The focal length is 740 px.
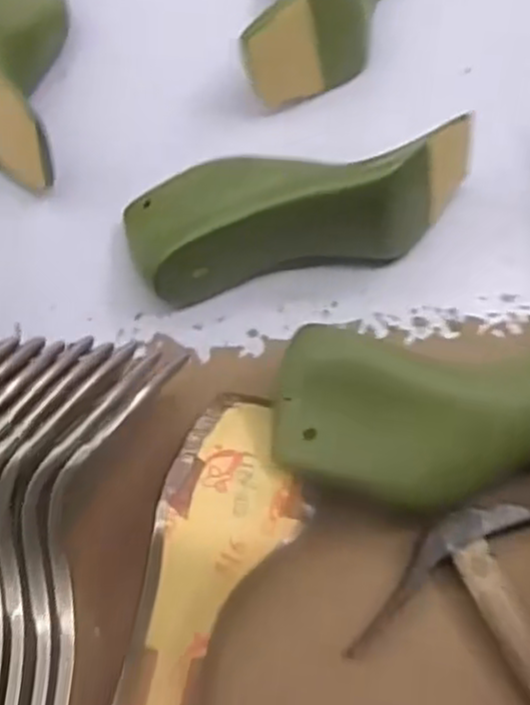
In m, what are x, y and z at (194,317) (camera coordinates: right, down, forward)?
(-0.044, -0.022, 0.462)

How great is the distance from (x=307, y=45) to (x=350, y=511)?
0.323 metres

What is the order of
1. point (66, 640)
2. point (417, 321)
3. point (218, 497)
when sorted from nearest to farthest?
point (66, 640) → point (218, 497) → point (417, 321)

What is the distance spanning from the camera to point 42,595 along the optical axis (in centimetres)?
34.1

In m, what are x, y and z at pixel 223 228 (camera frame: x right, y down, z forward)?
(-0.024, -0.072, 0.429)

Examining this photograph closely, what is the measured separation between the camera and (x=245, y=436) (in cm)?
40.1

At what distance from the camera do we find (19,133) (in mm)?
462

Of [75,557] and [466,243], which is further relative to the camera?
[466,243]

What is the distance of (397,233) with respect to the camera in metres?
0.469

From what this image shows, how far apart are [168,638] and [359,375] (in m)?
0.157

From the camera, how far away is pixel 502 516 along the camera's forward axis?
1.281 ft

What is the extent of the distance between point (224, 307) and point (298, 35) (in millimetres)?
198

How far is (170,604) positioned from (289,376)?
0.414 ft

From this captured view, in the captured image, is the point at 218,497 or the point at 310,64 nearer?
the point at 218,497

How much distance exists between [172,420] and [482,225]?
253mm

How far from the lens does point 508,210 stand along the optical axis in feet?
1.689

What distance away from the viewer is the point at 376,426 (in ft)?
1.232

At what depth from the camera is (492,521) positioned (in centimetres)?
38.9

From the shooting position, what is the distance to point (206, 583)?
1.159ft

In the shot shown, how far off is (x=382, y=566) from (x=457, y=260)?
0.714 ft

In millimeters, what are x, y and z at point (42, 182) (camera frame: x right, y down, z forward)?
(-144, -110, 480)

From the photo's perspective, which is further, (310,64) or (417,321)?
(310,64)

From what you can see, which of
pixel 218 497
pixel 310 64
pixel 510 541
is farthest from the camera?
pixel 310 64
